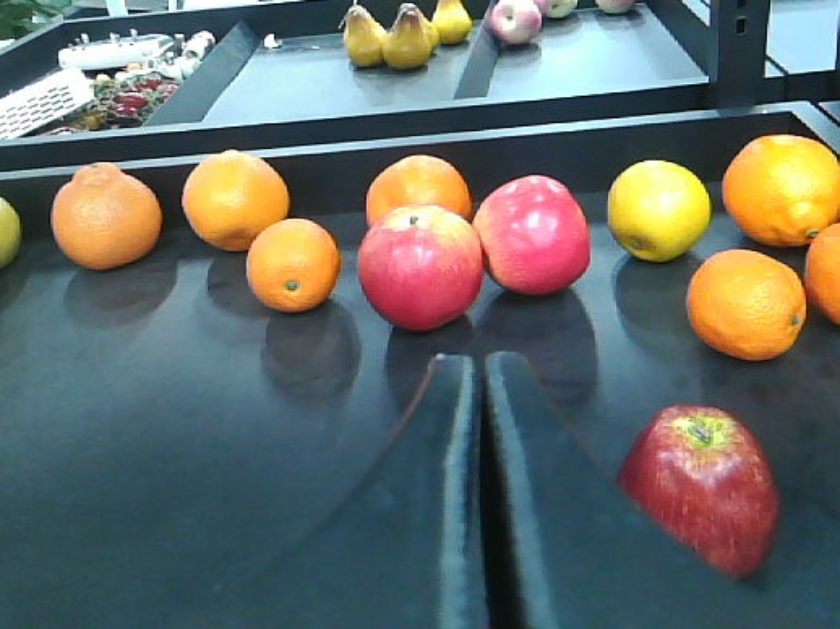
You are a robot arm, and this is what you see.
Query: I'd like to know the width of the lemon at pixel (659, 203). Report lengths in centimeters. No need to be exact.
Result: roughly 8 centimeters
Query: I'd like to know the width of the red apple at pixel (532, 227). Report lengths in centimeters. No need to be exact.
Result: roughly 8 centimeters
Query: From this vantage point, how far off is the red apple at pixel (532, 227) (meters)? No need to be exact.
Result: Around 0.59 meters.
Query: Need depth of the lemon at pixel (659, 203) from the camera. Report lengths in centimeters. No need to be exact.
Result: About 63 centimeters from the camera.
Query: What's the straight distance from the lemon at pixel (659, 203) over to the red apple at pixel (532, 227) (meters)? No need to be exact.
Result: The distance is about 0.11 meters.
